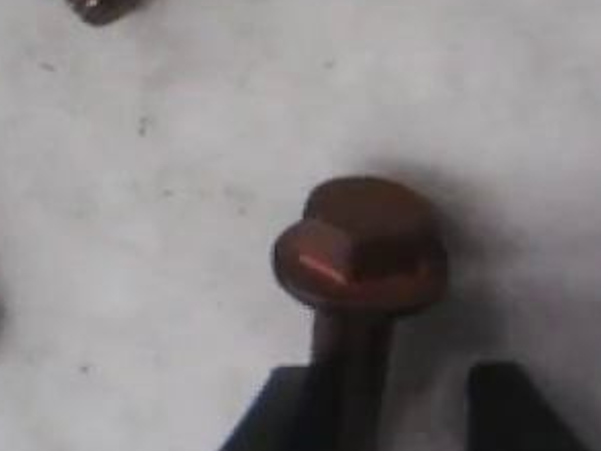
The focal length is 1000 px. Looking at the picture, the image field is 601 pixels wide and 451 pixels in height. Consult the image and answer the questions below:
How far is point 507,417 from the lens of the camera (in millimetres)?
100

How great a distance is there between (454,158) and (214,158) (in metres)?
0.034

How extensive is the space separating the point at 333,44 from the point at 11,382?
85 mm

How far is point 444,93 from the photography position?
4.34 inches

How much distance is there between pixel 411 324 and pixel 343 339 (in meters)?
0.012

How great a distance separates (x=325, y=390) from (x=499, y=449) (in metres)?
0.023

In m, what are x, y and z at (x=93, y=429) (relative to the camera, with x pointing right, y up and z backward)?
(-0.031, -0.031, -0.162)

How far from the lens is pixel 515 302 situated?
0.377 ft

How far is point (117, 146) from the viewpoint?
0.139m

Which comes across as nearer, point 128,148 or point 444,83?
point 444,83

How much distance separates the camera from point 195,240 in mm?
137

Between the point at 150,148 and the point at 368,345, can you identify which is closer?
the point at 368,345

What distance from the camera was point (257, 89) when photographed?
123mm

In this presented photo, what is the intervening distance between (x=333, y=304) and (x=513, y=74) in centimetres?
3.2

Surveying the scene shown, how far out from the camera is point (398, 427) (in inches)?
5.13

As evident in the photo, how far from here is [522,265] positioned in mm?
113

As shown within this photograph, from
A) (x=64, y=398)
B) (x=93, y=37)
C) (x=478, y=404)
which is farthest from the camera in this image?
(x=64, y=398)

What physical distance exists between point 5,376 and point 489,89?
9.8cm

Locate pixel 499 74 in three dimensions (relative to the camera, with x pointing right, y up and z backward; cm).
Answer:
(2.1, 1.6, -10.6)

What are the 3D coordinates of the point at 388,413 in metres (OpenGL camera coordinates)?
(0.011, -0.024, -0.130)

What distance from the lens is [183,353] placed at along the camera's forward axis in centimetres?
14.6

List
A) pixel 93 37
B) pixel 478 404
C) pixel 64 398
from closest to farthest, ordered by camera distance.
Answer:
1. pixel 478 404
2. pixel 93 37
3. pixel 64 398

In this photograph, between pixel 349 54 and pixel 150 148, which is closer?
pixel 349 54
